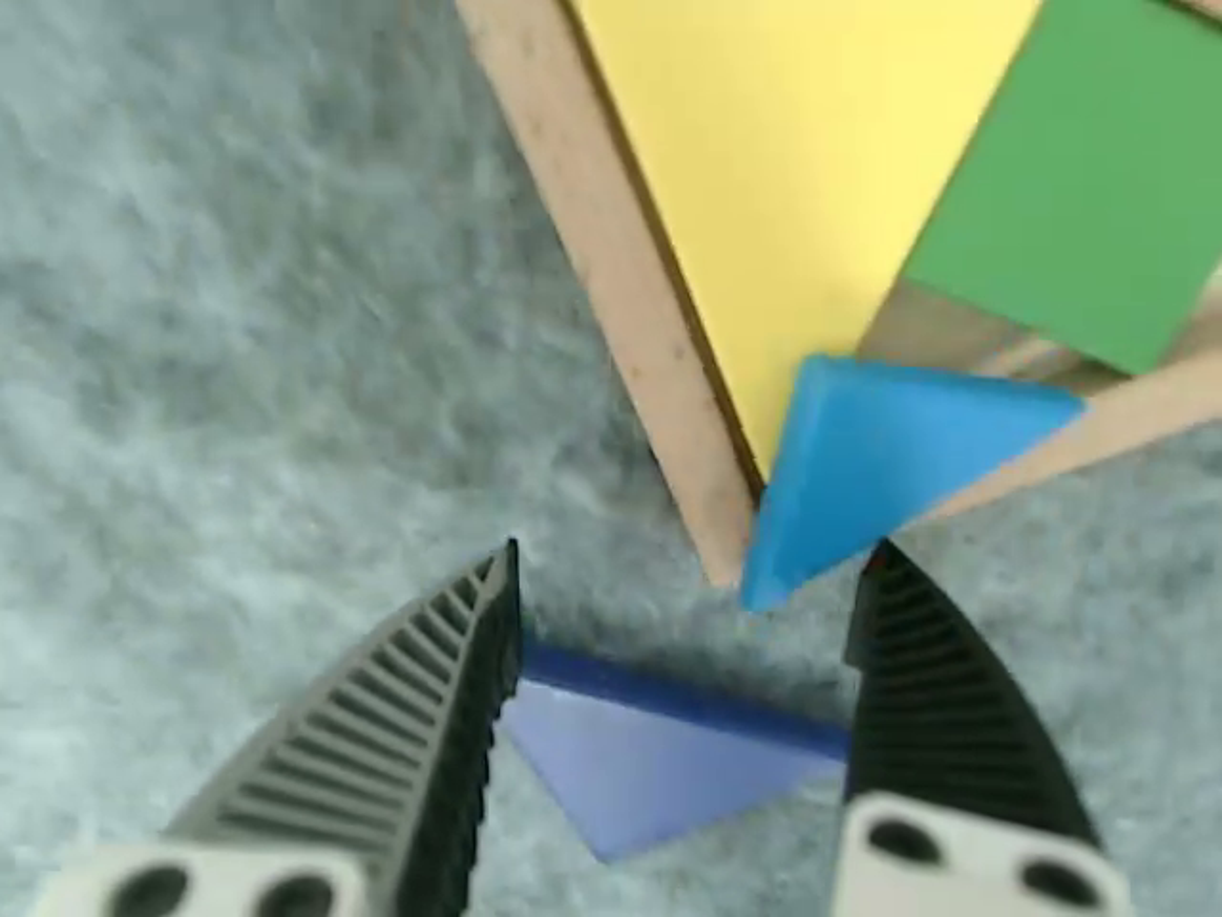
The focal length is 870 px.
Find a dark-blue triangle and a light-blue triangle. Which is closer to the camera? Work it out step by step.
Dark-blue triangle: pixel (640, 755), depth ≈ 12.9 cm
Light-blue triangle: pixel (867, 470), depth ≈ 9.7 cm
Depths: 9.7 < 12.9
Answer: light-blue triangle
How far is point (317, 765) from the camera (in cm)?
8.4
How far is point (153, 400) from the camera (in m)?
0.114
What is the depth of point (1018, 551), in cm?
12.3
